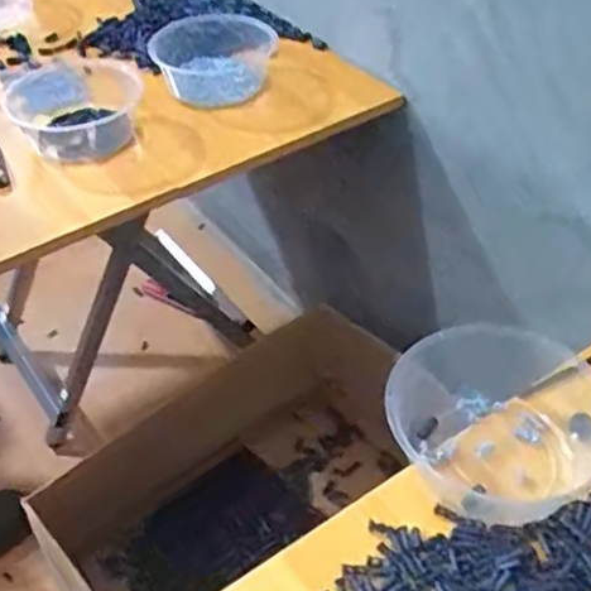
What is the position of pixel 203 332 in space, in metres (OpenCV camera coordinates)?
(-0.158, 0.064, 1.352)

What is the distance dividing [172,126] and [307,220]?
1.681ft

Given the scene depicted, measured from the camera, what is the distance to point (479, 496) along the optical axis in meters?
0.513

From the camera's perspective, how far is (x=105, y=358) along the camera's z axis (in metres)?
1.294

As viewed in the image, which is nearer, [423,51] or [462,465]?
[462,465]

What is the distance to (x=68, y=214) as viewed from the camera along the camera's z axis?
37.99 inches

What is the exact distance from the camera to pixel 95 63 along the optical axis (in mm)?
968

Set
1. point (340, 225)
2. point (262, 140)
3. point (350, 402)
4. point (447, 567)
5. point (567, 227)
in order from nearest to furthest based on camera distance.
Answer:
point (447, 567) → point (567, 227) → point (262, 140) → point (350, 402) → point (340, 225)

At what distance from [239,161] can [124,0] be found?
51.6cm

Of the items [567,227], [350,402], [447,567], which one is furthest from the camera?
[350,402]

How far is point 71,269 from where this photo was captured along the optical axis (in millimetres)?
1265

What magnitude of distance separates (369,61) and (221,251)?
1.928ft

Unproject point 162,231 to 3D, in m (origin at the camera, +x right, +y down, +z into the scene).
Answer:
(-0.229, -0.109, 1.344)

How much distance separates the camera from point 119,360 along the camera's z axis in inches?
51.49

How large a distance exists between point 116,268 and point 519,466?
2.246ft

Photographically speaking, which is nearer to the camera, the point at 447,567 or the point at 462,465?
the point at 447,567

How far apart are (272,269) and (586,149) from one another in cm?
81.1

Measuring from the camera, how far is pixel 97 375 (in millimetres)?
1225

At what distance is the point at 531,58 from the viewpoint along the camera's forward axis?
28.30 inches

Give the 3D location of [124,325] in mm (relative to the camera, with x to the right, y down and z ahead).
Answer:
(-286, 49, 1304)

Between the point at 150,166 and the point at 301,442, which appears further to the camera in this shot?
the point at 301,442

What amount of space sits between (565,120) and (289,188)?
0.670 metres

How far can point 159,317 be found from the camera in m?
1.317
